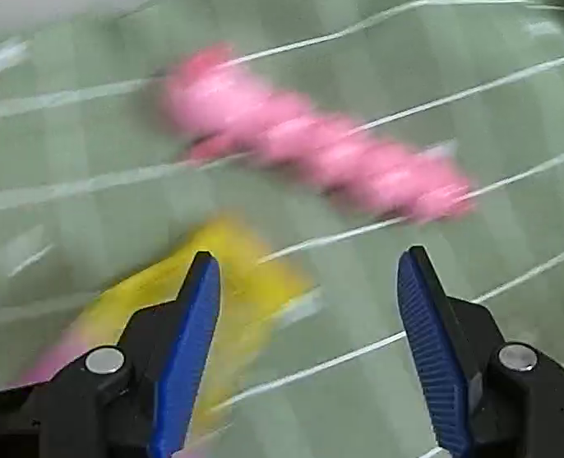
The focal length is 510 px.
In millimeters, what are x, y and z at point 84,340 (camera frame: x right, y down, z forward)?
(-65, 39, 157)

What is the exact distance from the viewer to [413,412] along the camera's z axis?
18.4 centimetres

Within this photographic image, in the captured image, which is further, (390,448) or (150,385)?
(390,448)

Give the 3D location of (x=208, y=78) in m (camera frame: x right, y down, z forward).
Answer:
(-0.030, -0.061, 0.199)

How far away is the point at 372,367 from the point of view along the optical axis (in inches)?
7.49

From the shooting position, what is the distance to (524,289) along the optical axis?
8.83 inches

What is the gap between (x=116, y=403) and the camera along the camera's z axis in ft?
0.252

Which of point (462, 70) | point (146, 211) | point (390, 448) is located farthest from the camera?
point (462, 70)

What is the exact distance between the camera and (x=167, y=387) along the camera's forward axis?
80 mm

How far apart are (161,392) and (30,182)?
149 millimetres

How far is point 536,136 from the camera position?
9.06 inches

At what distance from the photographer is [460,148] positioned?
23.5 centimetres

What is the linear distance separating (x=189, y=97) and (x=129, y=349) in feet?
0.444

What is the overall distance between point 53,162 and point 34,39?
63 millimetres

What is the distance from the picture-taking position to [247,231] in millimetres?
207

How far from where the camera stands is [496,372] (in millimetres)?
74

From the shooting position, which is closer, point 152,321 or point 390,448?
point 152,321

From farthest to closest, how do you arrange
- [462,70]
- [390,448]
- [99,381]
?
[462,70] → [390,448] → [99,381]

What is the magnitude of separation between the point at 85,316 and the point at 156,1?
0.147m

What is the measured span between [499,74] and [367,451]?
181 mm

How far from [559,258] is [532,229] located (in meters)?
0.022

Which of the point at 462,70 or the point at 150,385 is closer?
the point at 150,385

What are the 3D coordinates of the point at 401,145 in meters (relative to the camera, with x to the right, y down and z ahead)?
(0.057, -0.039, 0.236)
